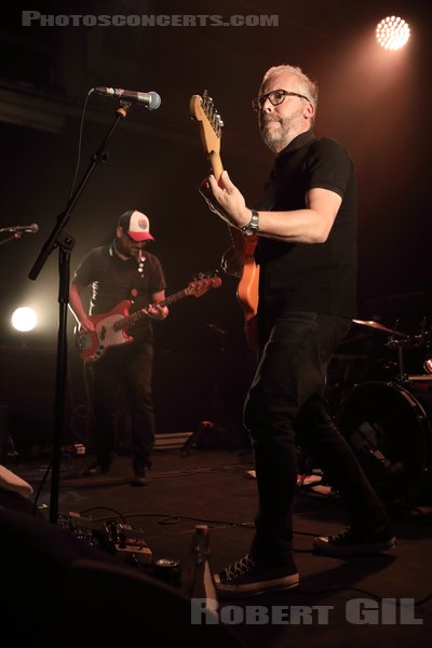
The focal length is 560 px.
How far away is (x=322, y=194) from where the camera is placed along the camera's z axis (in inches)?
85.1

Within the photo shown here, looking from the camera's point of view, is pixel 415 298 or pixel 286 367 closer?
pixel 286 367

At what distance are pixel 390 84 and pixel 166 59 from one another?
2.85 metres

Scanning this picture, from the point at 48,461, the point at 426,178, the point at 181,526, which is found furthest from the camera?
the point at 426,178

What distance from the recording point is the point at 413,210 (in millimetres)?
7289

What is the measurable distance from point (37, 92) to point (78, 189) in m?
4.32

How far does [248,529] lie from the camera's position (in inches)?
122

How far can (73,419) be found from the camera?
20.9ft

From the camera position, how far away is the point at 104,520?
3334 millimetres

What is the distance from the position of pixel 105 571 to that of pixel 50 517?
1.85 meters

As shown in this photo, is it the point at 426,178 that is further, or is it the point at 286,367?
the point at 426,178

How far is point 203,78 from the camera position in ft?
24.9

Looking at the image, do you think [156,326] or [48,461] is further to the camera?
[156,326]

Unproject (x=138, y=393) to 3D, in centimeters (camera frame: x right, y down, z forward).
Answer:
(-65, 59, 473)

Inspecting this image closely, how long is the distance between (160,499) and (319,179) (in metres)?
2.62

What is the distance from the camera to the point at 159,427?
7.02 meters

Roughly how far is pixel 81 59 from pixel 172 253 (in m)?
2.68

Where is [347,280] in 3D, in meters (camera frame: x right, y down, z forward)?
(0.57, -0.19, 2.42)

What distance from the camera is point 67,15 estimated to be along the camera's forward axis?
21.4ft

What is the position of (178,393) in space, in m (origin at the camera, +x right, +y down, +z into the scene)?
(-0.48, 0.90, 7.22)

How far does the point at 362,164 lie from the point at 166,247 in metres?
2.92

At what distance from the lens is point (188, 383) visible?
23.9 feet

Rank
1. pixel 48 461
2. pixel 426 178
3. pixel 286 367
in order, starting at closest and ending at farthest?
pixel 286 367
pixel 48 461
pixel 426 178
